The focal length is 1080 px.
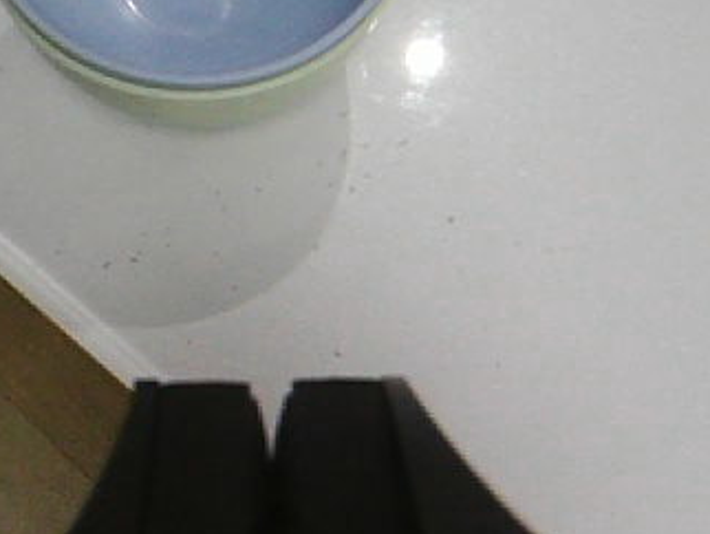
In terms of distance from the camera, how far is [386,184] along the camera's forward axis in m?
0.37

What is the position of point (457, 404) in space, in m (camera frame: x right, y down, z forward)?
(0.031, 0.042, 0.348)

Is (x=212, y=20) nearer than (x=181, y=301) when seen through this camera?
No

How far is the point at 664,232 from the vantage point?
1.239 ft

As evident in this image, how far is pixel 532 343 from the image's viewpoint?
1.173 ft

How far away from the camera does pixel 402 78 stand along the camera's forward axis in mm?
389

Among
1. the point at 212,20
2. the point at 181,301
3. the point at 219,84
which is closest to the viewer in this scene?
the point at 219,84

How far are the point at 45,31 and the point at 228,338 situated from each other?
0.11m

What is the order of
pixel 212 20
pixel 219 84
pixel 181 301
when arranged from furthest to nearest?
pixel 212 20
pixel 181 301
pixel 219 84

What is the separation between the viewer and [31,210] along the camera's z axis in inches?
13.94

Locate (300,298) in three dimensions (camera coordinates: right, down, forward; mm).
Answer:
(-18, 10, 354)

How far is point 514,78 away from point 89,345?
0.18 metres

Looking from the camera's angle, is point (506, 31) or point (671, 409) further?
point (506, 31)

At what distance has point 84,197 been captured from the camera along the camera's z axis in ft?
1.18

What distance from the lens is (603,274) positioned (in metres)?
0.37

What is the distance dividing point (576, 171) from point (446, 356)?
0.08m

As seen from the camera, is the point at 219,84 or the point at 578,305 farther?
the point at 578,305

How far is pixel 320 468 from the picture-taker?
100mm

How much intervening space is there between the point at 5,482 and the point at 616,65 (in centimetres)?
85.8

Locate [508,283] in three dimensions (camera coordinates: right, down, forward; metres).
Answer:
(0.050, 0.005, 0.364)

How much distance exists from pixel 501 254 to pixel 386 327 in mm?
47

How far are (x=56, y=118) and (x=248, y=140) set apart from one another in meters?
0.07

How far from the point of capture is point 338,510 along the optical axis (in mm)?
95
